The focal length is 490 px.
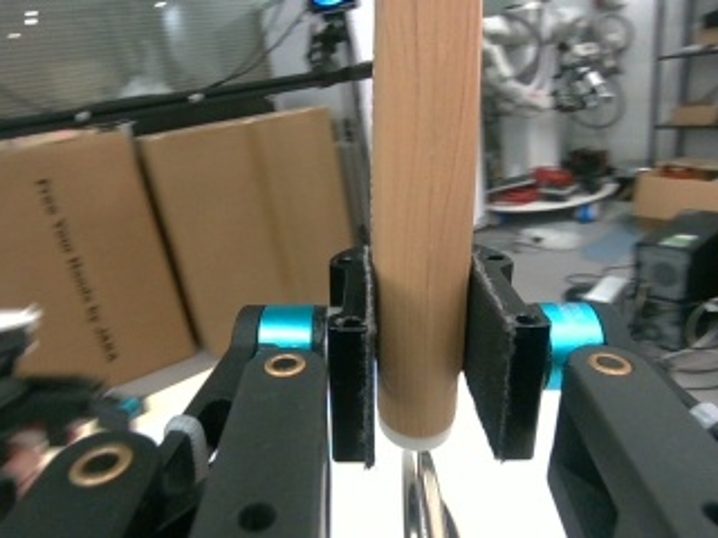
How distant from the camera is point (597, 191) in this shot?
116.81 inches

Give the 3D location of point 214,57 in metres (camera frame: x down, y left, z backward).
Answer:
(-1.096, 0.747, -2.519)

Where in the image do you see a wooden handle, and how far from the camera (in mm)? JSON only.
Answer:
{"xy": [425, 211], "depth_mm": 85}

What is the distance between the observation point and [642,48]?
286.9 cm

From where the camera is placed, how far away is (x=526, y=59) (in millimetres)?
2922

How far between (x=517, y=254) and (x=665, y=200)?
75.6 centimetres

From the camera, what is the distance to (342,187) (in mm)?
2211

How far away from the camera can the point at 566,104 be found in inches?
115.31

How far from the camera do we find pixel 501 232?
289.1 centimetres

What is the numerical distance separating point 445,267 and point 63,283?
1.839 meters

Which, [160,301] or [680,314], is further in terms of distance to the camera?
[160,301]

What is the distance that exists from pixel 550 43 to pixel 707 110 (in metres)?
0.941

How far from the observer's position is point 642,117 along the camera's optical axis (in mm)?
3000

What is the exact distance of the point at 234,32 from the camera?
2.559m

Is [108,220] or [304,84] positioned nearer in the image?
[304,84]

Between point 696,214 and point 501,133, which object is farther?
point 501,133

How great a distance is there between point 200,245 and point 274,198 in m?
0.358

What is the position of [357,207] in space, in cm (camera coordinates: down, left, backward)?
(-29.8, 0.5, -235.8)
